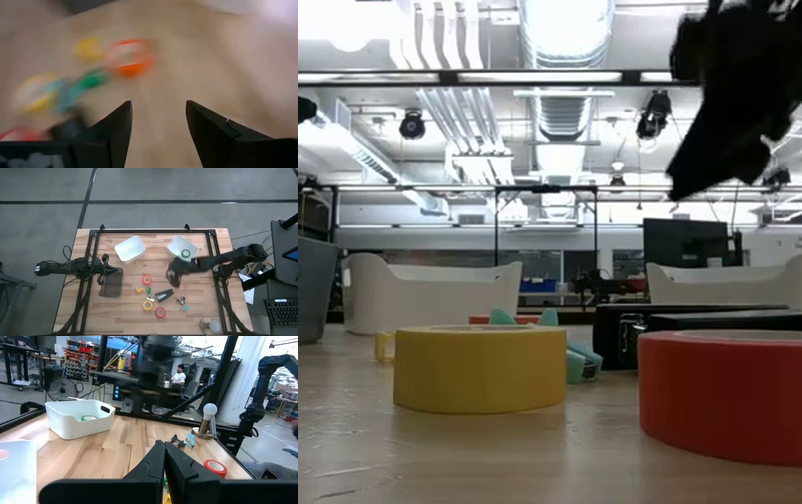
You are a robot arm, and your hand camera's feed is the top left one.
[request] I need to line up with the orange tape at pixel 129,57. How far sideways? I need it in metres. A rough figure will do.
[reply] 0.05 metres left
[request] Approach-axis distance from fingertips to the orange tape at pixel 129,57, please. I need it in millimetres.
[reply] roughly 178 millimetres
